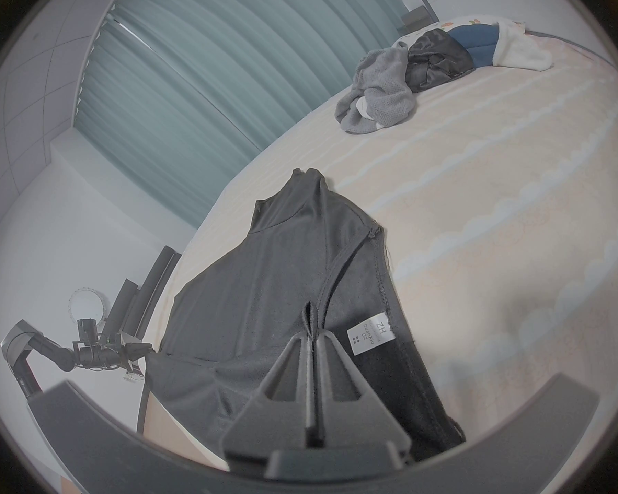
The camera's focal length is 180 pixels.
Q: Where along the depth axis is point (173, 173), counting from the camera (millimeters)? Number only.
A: 1675
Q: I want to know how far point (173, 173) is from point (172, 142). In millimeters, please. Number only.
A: 399
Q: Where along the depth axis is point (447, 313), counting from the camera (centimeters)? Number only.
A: 9
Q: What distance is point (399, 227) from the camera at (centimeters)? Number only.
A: 14
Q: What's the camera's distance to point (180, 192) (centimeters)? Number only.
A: 190
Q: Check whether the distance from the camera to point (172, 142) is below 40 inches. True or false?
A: False
